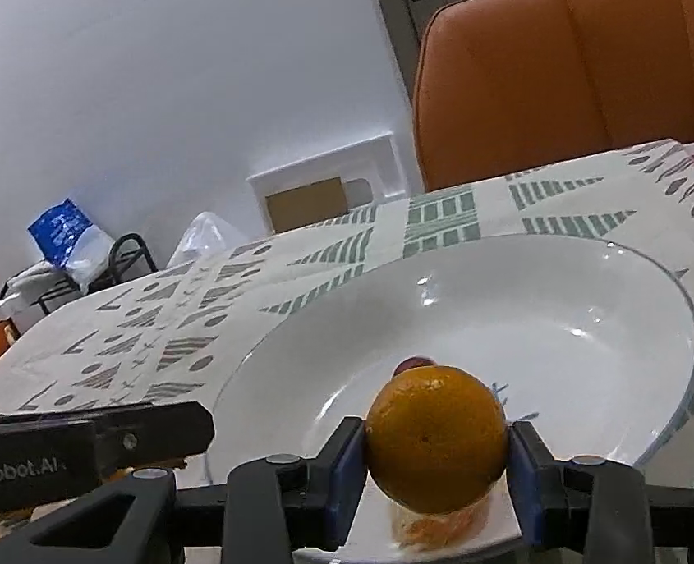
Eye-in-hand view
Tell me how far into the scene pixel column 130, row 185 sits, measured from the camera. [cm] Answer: 196.5 centimetres
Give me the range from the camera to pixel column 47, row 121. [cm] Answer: 191.2 centimetres
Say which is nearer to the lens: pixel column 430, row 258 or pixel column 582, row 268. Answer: pixel column 582, row 268
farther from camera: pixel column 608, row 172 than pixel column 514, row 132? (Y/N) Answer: N
